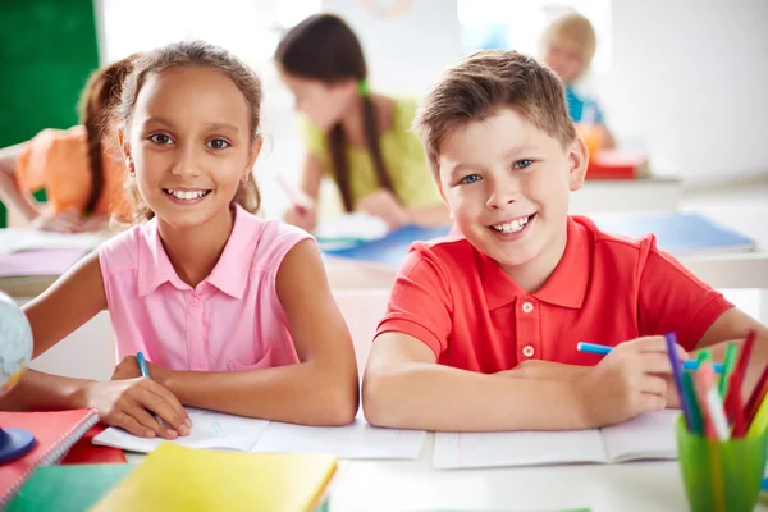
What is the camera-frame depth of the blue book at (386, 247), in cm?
201.0
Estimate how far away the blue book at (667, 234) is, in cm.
182.7
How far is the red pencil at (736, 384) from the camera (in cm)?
69.4
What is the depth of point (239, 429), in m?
0.946
